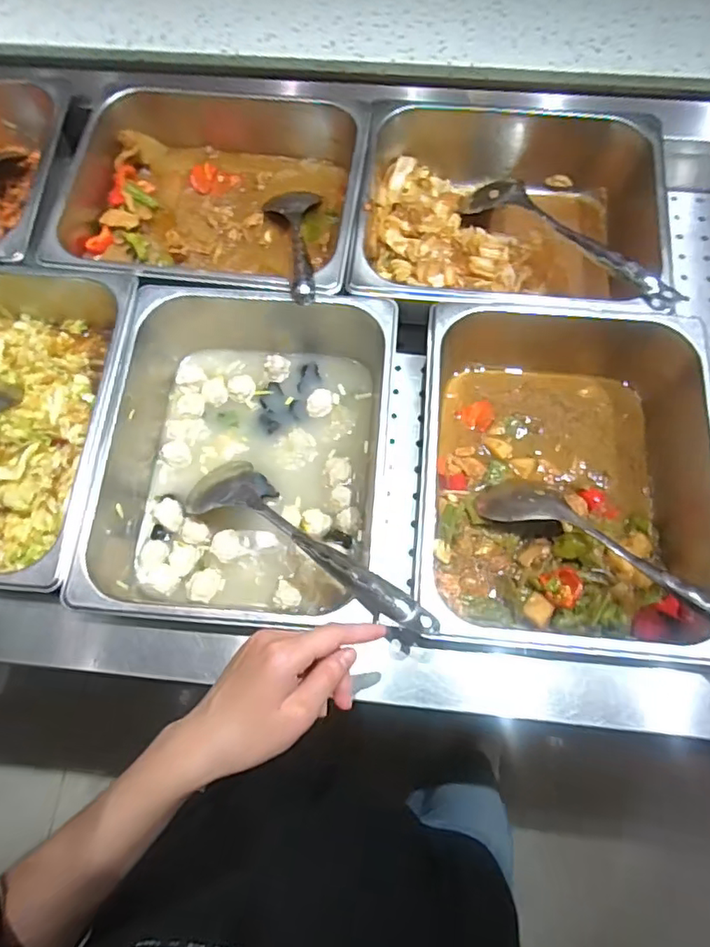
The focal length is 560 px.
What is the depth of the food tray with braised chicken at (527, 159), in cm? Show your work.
Edge pixels: (357, 198), (667, 205)
Actual size ≈ 35.1 cm
Size in the image = sqrt((667 - 357)^2 + (205 - 198)^2) = 310 px
Depth = focal length * actual size / size in the image = 560 * 35.1 / 310 = 63.4 cm
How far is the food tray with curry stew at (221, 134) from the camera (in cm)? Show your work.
Edge pixels: (62, 186), (354, 216)
Actual size ≈ 33.4 cm
Size in the image = sqrt((354 - 62)^2 + (216 - 186)^2) = 294 px
Depth = focal length * actual size / size in the image = 560 * 33.4 / 294 = 63.6 cm
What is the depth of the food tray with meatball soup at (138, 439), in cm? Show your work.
Edge pixels: (228, 290), (231, 625)
Actual size ≈ 32.8 cm
Size in the image = sqrt((231 - 228)^2 + (625 - 290)^2) = 335 px
Depth = focal length * actual size / size in the image = 560 * 32.8 / 335 = 54.8 cm
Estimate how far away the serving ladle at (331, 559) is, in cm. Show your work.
Edge pixels: (189, 492), (440, 628)
Actual size ≈ 25.3 cm
Size in the image = sqrt((440 - 189)^2 + (628 - 492)^2) = 285 px
Depth = focal length * actual size / size in the image = 560 * 25.3 / 285 = 49.7 cm
